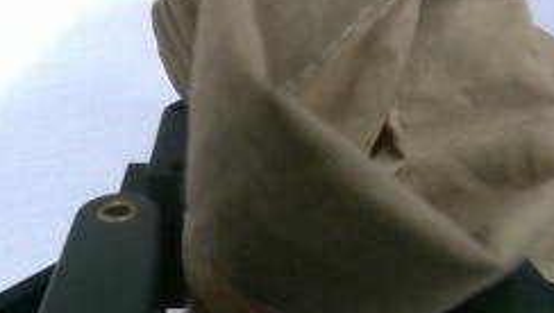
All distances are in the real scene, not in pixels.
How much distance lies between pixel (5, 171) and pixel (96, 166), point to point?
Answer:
3.5 cm.
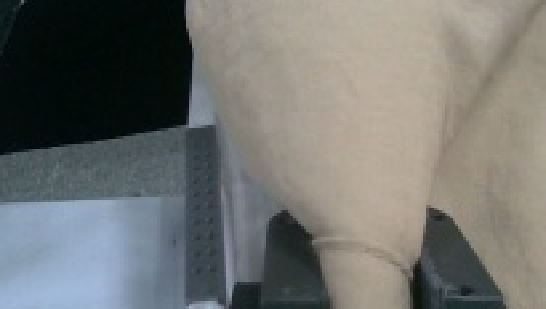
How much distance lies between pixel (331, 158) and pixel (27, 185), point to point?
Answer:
127.3 cm.
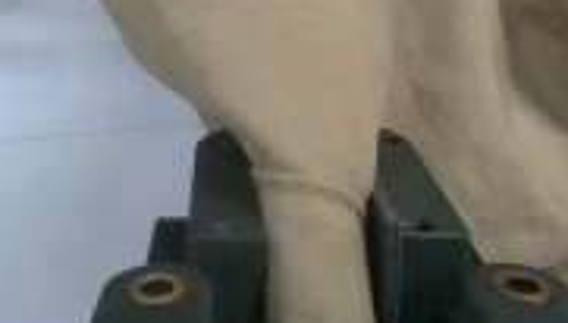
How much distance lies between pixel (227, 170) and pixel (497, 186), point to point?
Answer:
6.0 cm.
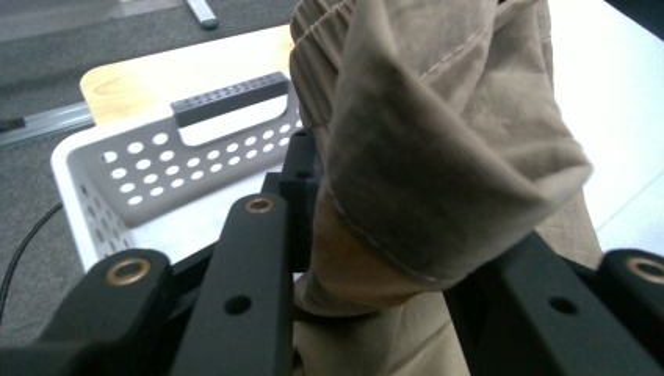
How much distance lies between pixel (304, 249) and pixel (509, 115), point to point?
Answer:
5.9 cm.
